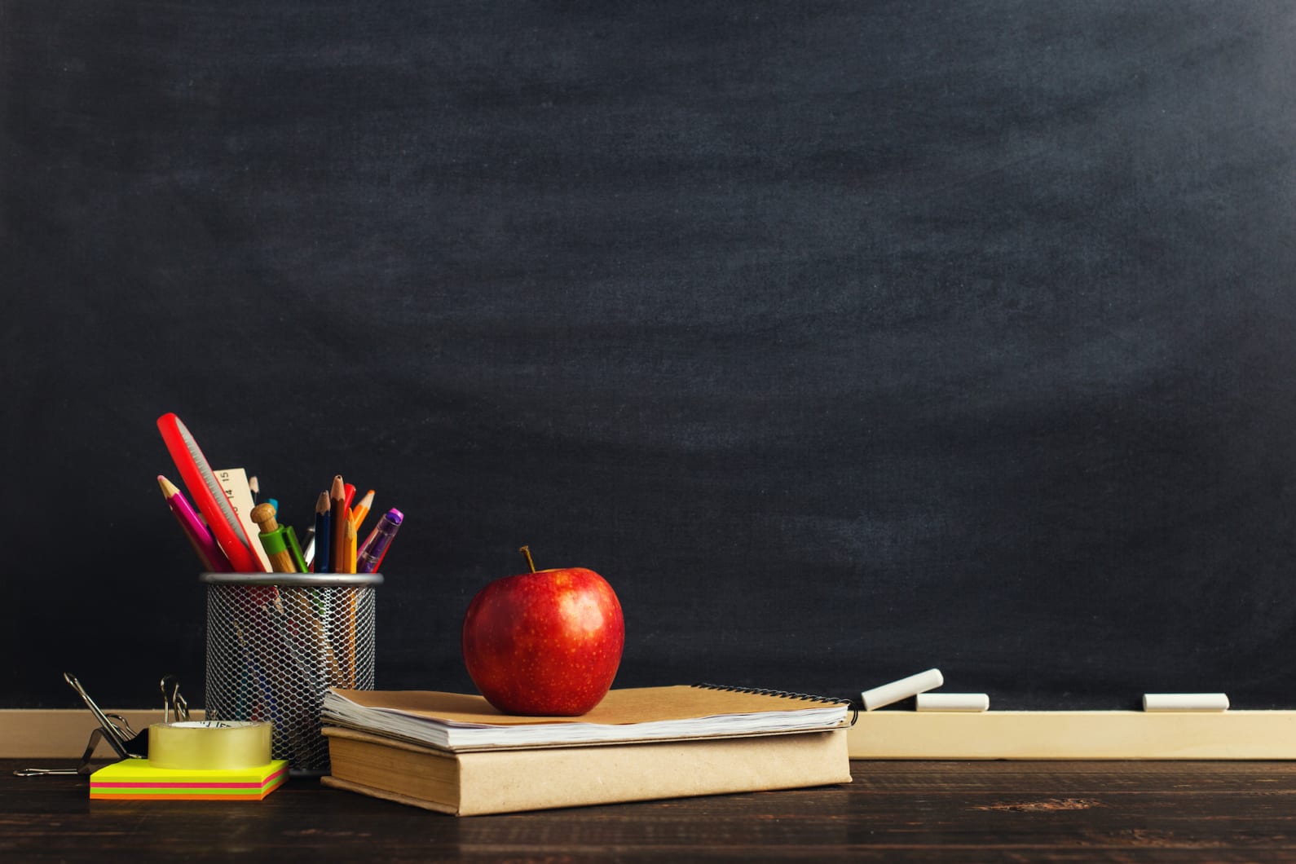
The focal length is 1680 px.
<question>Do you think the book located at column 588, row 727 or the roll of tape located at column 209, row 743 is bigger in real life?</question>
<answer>the book</answer>
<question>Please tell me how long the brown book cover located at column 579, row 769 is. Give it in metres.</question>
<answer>0.231 m</answer>
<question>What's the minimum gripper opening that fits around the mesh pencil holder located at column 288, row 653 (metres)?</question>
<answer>0.088 m</answer>
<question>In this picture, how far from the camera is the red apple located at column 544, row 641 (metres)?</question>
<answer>0.759 m</answer>
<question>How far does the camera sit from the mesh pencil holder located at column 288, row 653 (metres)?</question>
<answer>0.808 m</answer>
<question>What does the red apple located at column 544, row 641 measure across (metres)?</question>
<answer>0.075 m</answer>
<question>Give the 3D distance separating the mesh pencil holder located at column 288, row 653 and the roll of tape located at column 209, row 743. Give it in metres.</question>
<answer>0.070 m</answer>
